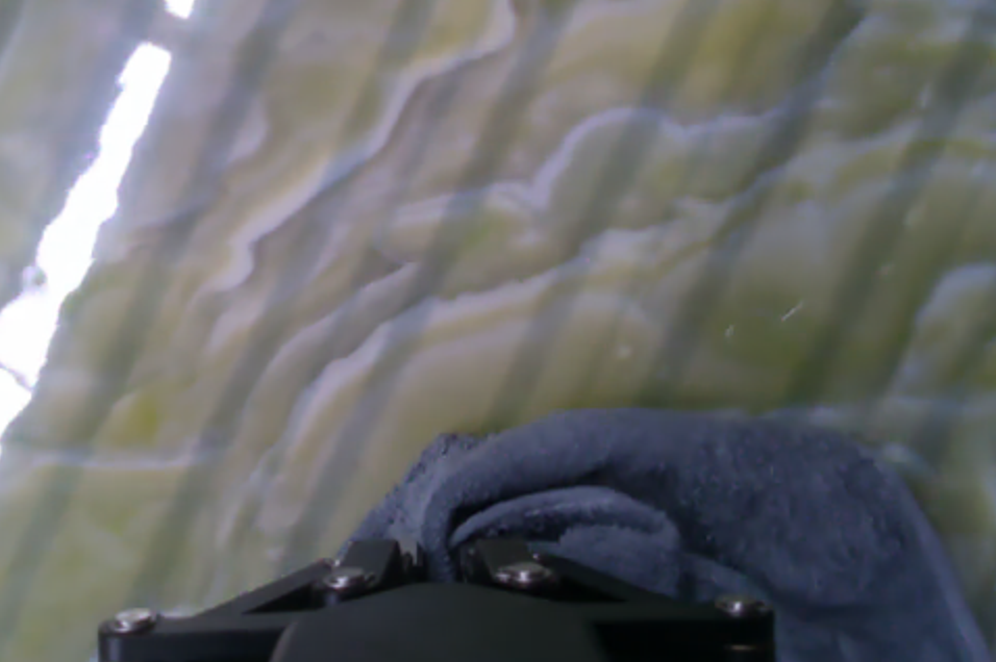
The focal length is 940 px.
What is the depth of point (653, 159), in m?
0.292
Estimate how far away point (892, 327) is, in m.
0.289
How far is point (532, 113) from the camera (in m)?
0.295
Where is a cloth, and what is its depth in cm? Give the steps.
Pixel: (709, 506)
Endpoints: (429, 447), (960, 590)
Size in pixels = √((960 - 429)² + (590 - 447)²) = 550 px
True size ≈ 15.9 cm
Depth = focal length · true size / size in pixels = 940 · 15.9 / 550 = 27.2 cm
